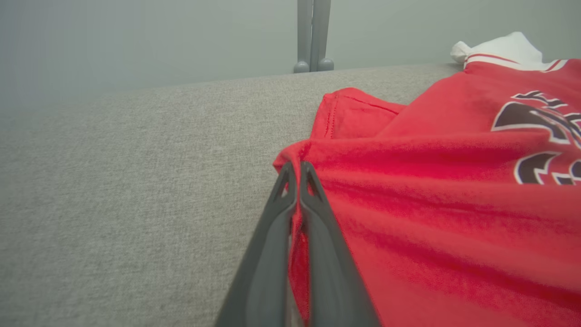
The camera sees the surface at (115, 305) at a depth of 3.9 in.
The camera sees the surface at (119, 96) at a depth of 9.5 in.
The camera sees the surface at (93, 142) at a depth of 7.0 in.
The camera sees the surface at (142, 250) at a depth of 4.6 in.
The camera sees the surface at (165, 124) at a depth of 7.5 in.
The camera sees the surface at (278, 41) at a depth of 19.7 in.
